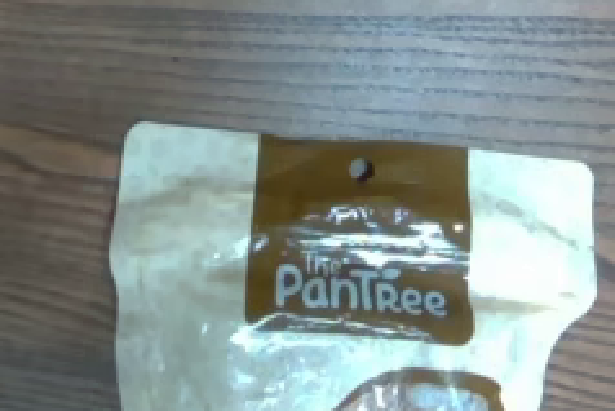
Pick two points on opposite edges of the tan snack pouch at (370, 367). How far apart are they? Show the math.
Actual size ≈ 13.9 cm
Endpoints: (120, 367), (543, 367)
Size in the image = 543 - 120 = 423 px
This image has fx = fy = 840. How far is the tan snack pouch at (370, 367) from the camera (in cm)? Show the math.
Distance from the camera = focal length * actual size / size in the image = 840 * 13.9 / 423 = 27.6 cm
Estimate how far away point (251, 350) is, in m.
0.257
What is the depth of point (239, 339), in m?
0.257
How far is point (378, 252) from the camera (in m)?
0.263
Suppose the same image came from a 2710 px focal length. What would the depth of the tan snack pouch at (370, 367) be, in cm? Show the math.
Distance from the camera = focal length * actual size / size in the image = 2710 * 13.9 / 423 = 89.1 cm
